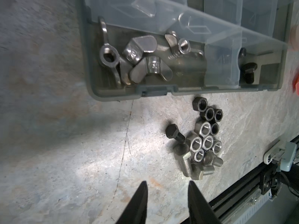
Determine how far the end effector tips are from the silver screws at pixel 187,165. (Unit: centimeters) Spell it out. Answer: ten centimetres
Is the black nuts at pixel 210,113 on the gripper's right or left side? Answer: right
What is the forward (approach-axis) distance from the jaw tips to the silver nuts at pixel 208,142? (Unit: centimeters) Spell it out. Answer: eleven centimetres
